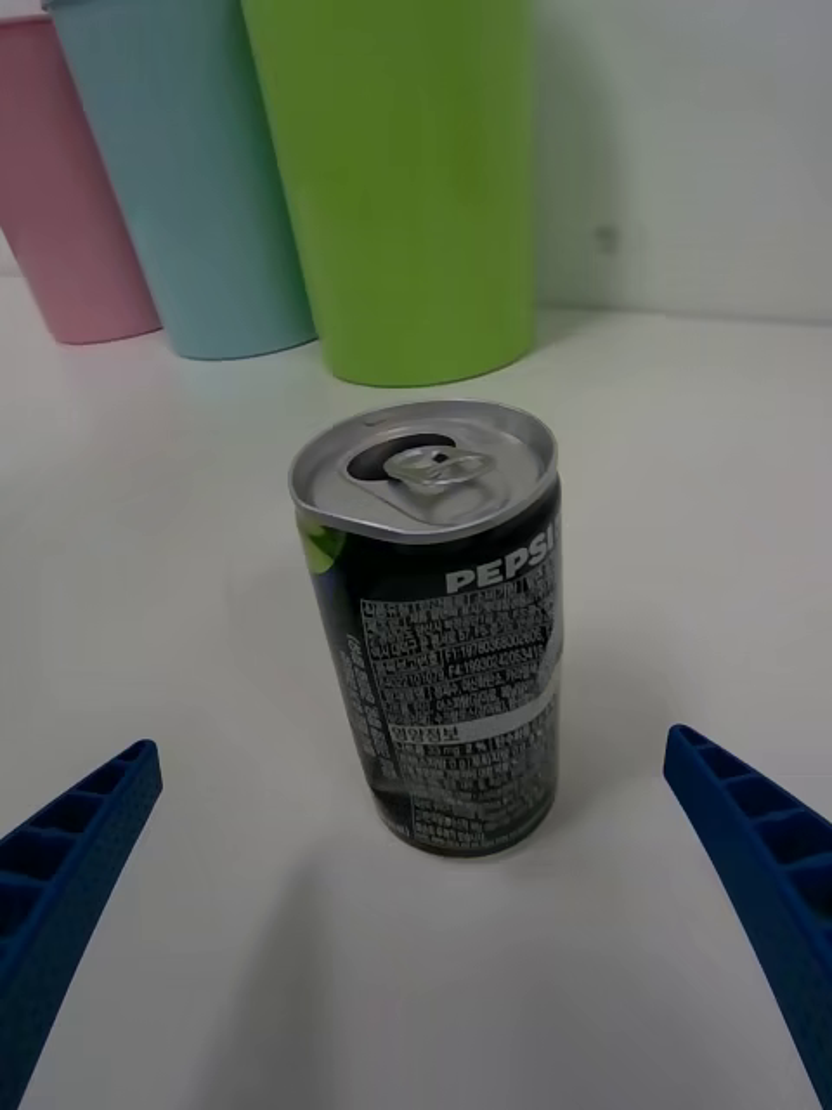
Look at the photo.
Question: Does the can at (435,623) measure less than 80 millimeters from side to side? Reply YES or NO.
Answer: YES

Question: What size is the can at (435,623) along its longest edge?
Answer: Estimated 110 millimeters.

